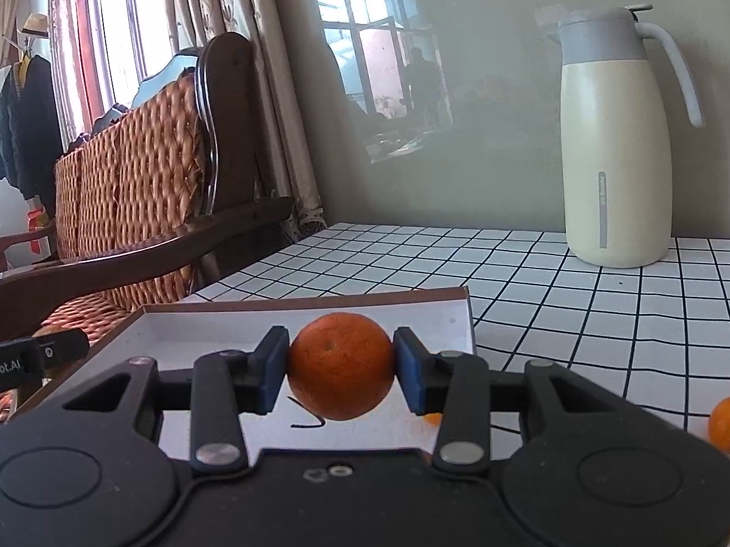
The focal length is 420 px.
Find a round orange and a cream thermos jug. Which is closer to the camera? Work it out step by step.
Round orange: at (340, 360), depth ≈ 11.5 cm
Cream thermos jug: at (615, 132), depth ≈ 33.4 cm
Comparison: 11.5 < 33.4
Closer to the camera: round orange
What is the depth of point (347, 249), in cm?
61.4
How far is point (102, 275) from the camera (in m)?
0.503
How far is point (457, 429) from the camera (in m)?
0.064
